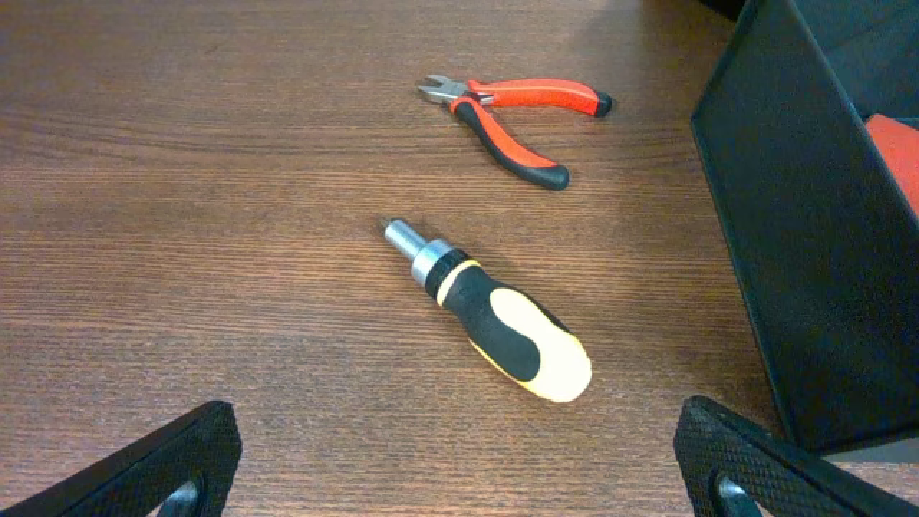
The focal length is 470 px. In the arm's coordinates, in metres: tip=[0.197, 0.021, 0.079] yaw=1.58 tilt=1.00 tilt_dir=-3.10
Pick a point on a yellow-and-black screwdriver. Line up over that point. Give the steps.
Yellow-and-black screwdriver: at (521, 338)
Where the gripper would land: (466, 478)
Offset right in the image ≈ 0.020 m
Offset up in the image ≈ 0.045 m
Image right, in the arm's axes = (cos(yaw), sin(yaw)) = (cos(1.58), sin(1.58)) = (-0.009, 1.000)
Image up, in the arm's axes = (-sin(yaw), cos(yaw)) = (-1.000, -0.009)
Move = offset right · image right + offset up · image up = 0.020 · (-0.009, 1.000) + 0.045 · (-1.000, -0.009) = (-0.045, 0.020) m
New position = tip + move = (0.197, 0.021) + (-0.045, 0.020) = (0.152, 0.041) m
Distance to move = √((-0.045)² + 0.020²) = 0.049 m
Lined up before the move (within 0.02 m)? 0.049 ≥ 0.02, so no
